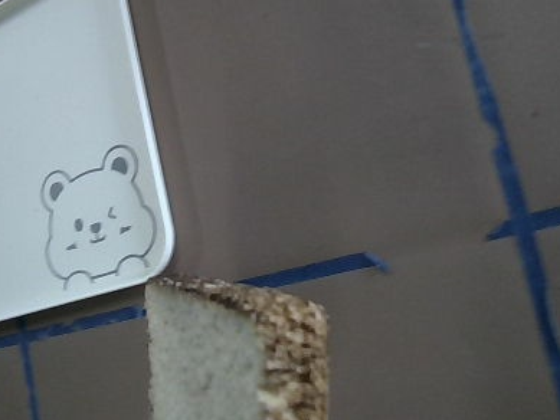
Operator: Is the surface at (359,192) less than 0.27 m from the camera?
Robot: nope
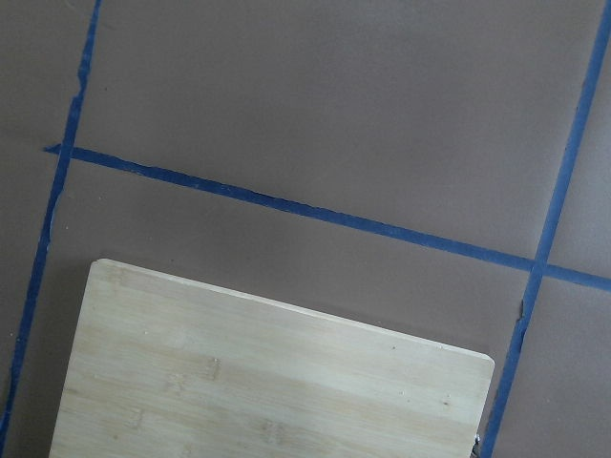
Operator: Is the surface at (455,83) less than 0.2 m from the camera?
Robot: nope
